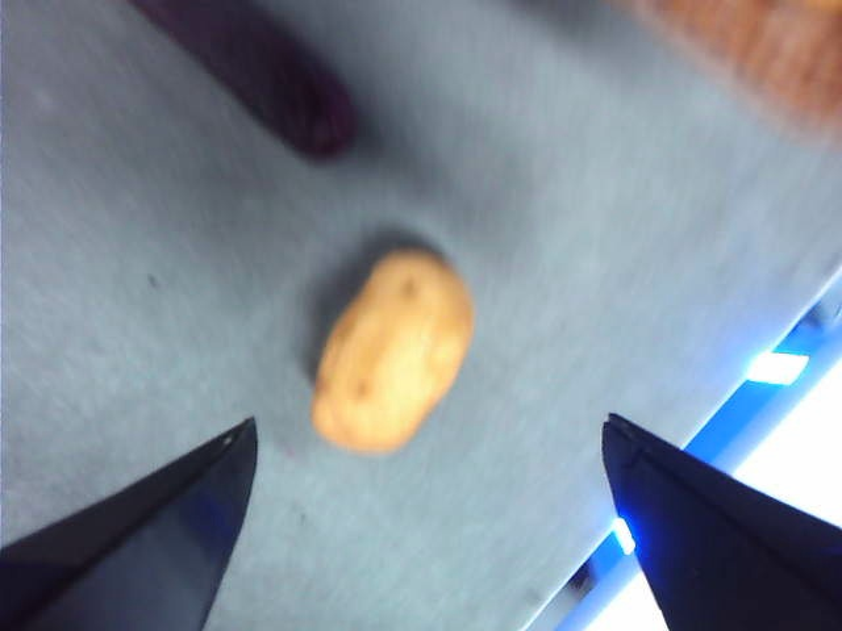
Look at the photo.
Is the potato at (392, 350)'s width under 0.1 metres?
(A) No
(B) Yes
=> B
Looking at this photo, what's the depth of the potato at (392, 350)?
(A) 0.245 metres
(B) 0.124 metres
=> A
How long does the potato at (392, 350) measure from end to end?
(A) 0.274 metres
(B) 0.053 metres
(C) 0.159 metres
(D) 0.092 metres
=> D
